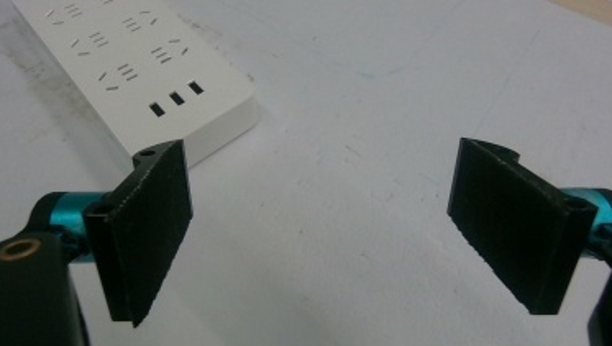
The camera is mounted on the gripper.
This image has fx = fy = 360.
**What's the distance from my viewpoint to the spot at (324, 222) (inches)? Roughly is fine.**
8

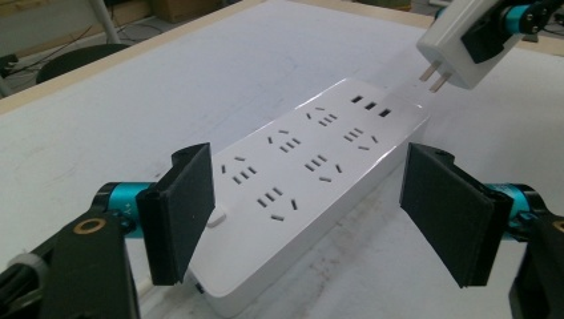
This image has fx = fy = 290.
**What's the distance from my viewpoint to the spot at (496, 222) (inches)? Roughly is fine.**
3

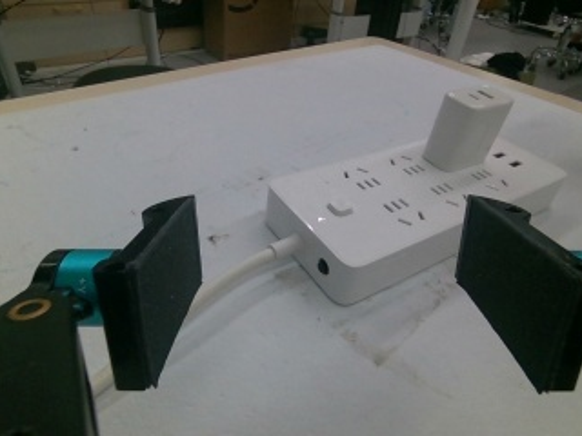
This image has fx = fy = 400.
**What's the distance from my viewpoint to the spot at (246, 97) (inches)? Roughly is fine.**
17

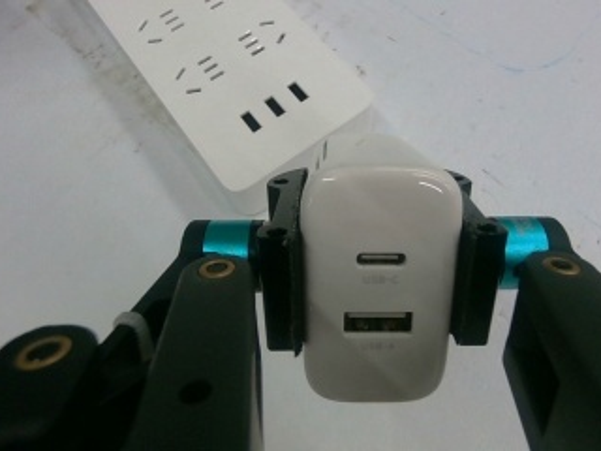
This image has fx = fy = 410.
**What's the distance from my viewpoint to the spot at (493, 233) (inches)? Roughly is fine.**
3

